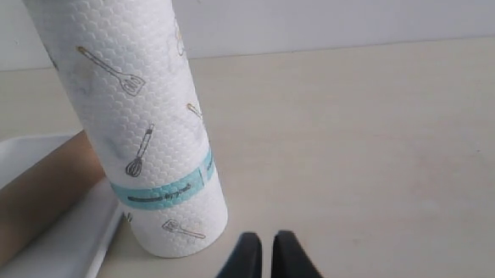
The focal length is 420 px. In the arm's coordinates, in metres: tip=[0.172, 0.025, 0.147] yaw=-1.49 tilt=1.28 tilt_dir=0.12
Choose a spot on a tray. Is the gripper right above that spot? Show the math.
Tray: at (51, 277)
Where the gripper would land: below the image
Error right in the image: about -0.194 m
Error up in the image: about 0.133 m
Image right, in the arm's axes = (cos(yaw), sin(yaw)) = (cos(-1.49), sin(-1.49)) = (0.081, -0.997)
Image up, in the arm's axes = (-sin(yaw), cos(yaw)) = (0.997, 0.081)
Move = error right * image right + error up * image up = -0.194 * (0.081, -0.997) + 0.133 * (0.997, 0.081) = (0.117, 0.204) m
New position = tip + move = (0.172, 0.025) + (0.117, 0.204) = (0.289, 0.229) m
Distance to move = sqrt(0.117^2 + 0.204^2) = 0.235 m
Lined up (within 0.02 m)? 0.235 >= 0.02, so no
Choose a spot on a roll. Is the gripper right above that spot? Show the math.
Roll: at (136, 104)
Where the gripper would land: below the image
Error right in the image: about -0.084 m
Error up in the image: about 0.147 m
Image right, in the arm's axes = (cos(yaw), sin(yaw)) = (cos(-1.49), sin(-1.49)) = (0.081, -0.997)
Image up, in the arm's axes = (-sin(yaw), cos(yaw)) = (0.997, 0.081)
Move = error right * image right + error up * image up = -0.084 * (0.081, -0.997) + 0.147 * (0.997, 0.081) = (0.140, 0.096) m
New position = tip + move = (0.172, 0.025) + (0.140, 0.096) = (0.312, 0.121) m
Distance to move = sqrt(0.140^2 + 0.096^2) = 0.170 m
Lined up (within 0.02 m)? 0.170 >= 0.02, so no
